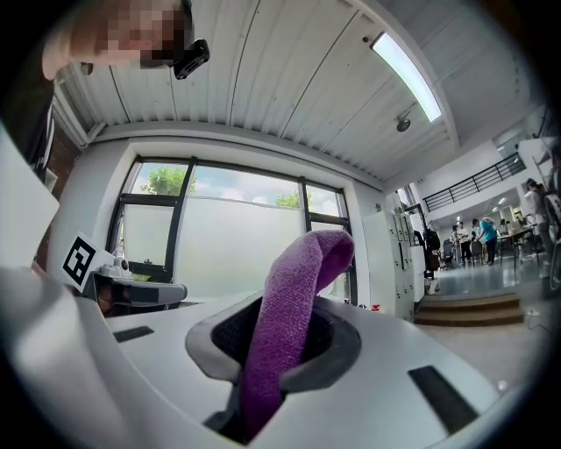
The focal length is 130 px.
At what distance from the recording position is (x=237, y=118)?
1.353 meters

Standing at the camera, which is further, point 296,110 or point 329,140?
point 329,140

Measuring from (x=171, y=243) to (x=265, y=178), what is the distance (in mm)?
1500

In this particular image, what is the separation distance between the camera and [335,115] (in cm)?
128.9

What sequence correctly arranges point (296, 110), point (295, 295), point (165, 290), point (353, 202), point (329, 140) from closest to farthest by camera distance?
point (295, 295) → point (165, 290) → point (296, 110) → point (329, 140) → point (353, 202)

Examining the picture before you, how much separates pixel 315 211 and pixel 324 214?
6.42 inches

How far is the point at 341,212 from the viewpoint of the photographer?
233.6 cm

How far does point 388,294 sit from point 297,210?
1765 mm

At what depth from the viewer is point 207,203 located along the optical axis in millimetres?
1501

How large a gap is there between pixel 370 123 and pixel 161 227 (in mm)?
2966

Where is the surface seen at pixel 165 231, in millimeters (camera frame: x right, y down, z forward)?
(-1305, 46, 1271)

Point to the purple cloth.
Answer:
[294, 307]

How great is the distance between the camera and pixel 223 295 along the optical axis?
1.301 m

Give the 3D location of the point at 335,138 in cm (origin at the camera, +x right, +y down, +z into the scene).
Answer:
(84.5, -130.3, 163.7)

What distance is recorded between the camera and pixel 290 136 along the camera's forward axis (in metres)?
1.651

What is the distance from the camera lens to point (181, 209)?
1.323m

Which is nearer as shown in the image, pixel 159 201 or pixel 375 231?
pixel 159 201

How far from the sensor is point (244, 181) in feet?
5.813
